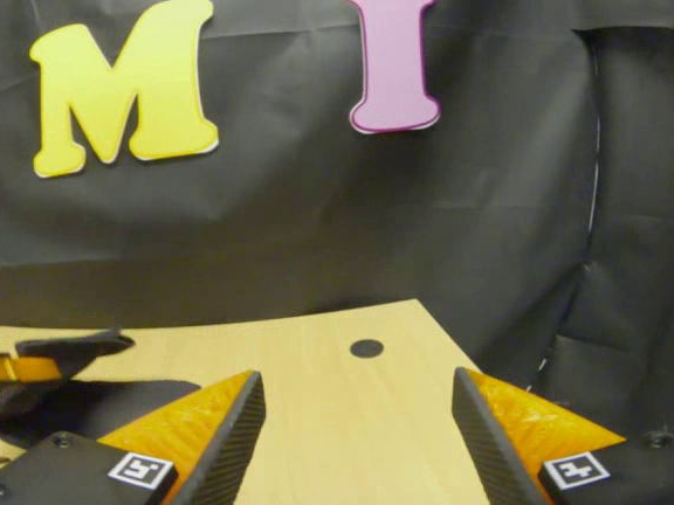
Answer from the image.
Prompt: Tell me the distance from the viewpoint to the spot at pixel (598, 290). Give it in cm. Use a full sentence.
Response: In camera coordinates, the spot at pixel (598, 290) has a depth of 68.5 centimetres.

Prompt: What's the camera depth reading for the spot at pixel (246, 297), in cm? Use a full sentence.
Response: In this image, the depth of the spot at pixel (246, 297) is roughly 73.6 centimetres.

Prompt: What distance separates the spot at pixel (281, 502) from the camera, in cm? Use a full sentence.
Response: From the viewpoint of this photo, the spot at pixel (281, 502) is 35.6 centimetres away.

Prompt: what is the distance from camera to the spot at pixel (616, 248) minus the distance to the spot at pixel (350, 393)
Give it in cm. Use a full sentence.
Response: The camera's distance to the spot at pixel (616, 248) is greater than its distance to the spot at pixel (350, 393) by 8.2 centimetres.

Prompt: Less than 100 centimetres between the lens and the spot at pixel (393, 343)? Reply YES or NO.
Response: YES.

